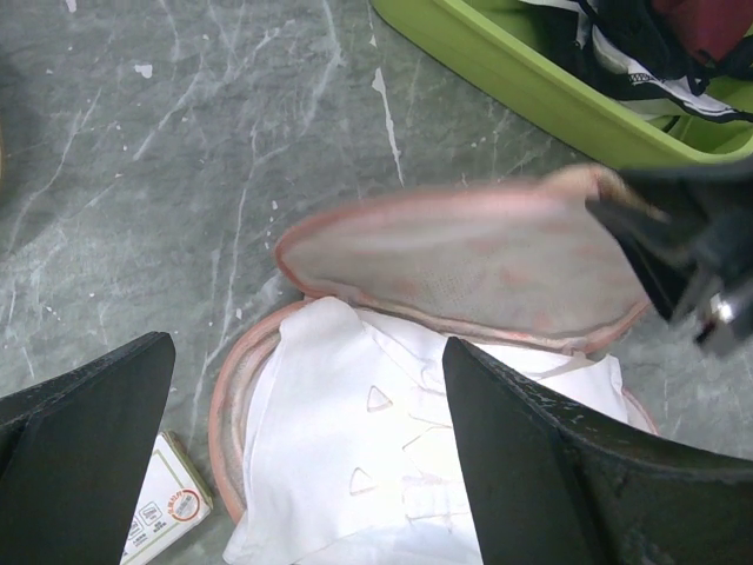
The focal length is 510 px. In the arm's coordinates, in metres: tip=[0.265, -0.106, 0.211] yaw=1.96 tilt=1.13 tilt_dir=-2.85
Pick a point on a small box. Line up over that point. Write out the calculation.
Small box: at (174, 499)
Going straight down, the gripper lands at: (262, 373)
Offset right in the image ≈ -0.045 m
Offset up in the image ≈ -0.070 m
Image right, in the arm's axes = (cos(yaw), sin(yaw)) = (cos(1.96), sin(1.96)) = (-0.379, 0.925)
Image up, in the arm's axes = (-sin(yaw), cos(yaw)) = (-0.925, -0.379)
Move = offset right · image right + offset up · image up = -0.045 · (-0.379, 0.925) + (-0.070) · (-0.925, -0.379) = (0.082, -0.015) m
New position = tip + move = (0.265, -0.106) + (0.082, -0.015) = (0.347, -0.121) m
Length of the move = √(0.082² + (-0.015)²) = 0.083 m
Lined up already (within 0.02 m)? 0.083 ≥ 0.02, so no
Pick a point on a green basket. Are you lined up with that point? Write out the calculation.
Green basket: at (480, 35)
Going straight down, the gripper lands at: (262, 373)
Offset right in the image ≈ 0.138 m
Offset up in the image ≈ 0.233 m
Image right, in the arm's axes = (cos(yaw), sin(yaw)) = (cos(1.96), sin(1.96)) = (-0.379, 0.925)
Image up, in the arm's axes = (-sin(yaw), cos(yaw)) = (-0.925, -0.379)
Move = offset right · image right + offset up · image up = 0.138 · (-0.379, 0.925) + 0.233 · (-0.925, -0.379) = (-0.268, 0.039) m
New position = tip + move = (0.265, -0.106) + (-0.268, 0.039) = (-0.003, -0.067) m
Length of the move = √((-0.268)² + 0.039²) = 0.271 m
Lined up (within 0.02 m)? 0.271 ≥ 0.02, so no
